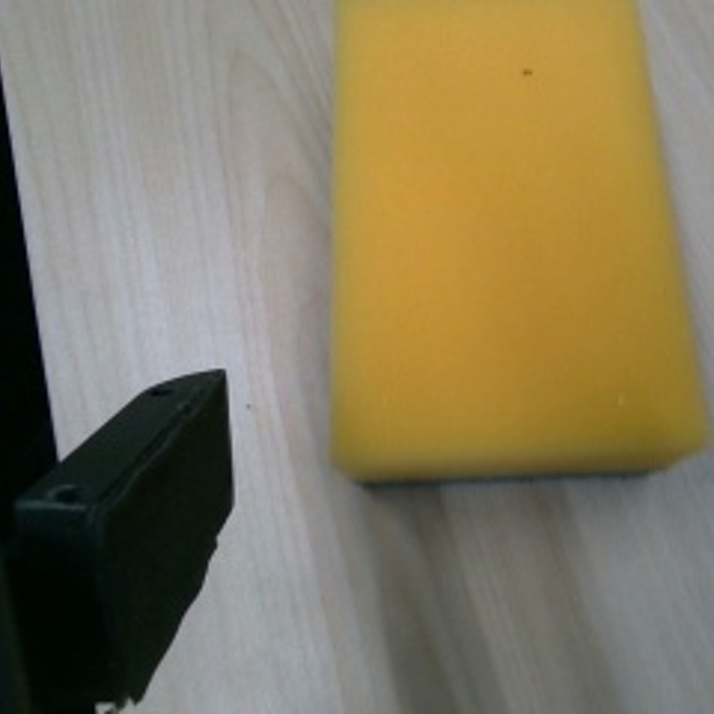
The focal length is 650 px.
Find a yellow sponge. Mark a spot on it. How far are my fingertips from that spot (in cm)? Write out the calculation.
Where the fingertips would meet: at (466, 394), depth ≈ 11.2 cm
Yellow sponge: at (516, 361), depth ≈ 12.3 cm
Forward = object depth − fingertip depth = 12.3 − 11.2 = 1.1 cm
Right of the fingertips ≈ 1.0 cm
Down from the fingertips ≈ -0.6 cm
Straight-line distance = √(forward² + right² + down²) = √(1.1² + 1.0² + (-0.6)²) = 1.6 cm
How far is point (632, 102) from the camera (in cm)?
13.9
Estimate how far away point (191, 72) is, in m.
0.187
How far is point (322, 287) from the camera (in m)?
0.165
